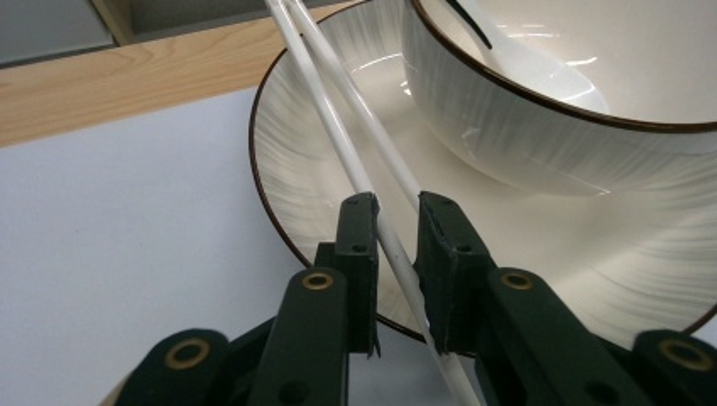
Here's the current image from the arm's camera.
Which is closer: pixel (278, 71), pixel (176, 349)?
Pixel (176, 349)
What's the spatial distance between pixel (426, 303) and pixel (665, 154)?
2.7 inches
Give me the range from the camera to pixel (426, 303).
3.4 inches
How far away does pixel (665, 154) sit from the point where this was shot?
3.4 inches
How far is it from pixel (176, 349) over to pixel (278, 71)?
4.7 inches
